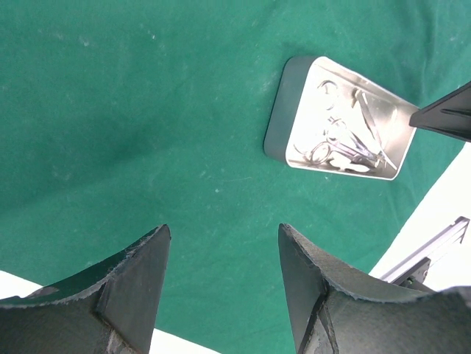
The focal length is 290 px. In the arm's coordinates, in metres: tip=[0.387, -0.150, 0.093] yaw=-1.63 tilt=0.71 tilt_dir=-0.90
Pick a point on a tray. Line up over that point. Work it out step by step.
Tray: at (283, 110)
Spot straight below the gripper: (170, 178)
Offset right in the picture ≈ 0.094 m
Offset up in the picture ≈ 0.043 m
Picture right, in the arm's axes = (cos(yaw), sin(yaw)) = (cos(-1.63), sin(-1.63)) = (-0.059, -0.998)
Picture up, in the arm's axes = (-sin(yaw), cos(yaw)) = (0.998, -0.059)
Move = offset right · picture right + offset up · picture up = 0.094 · (-0.059, -0.998) + 0.043 · (0.998, -0.059) = (0.037, -0.096) m
Goal = tip + move = (0.387, -0.150) + (0.037, -0.096) = (0.424, -0.246) m
Length of the move = √(0.037² + (-0.096)²) = 0.103 m
Lined up to begin with (within 0.02 m)? 0.103 ≥ 0.02, so no
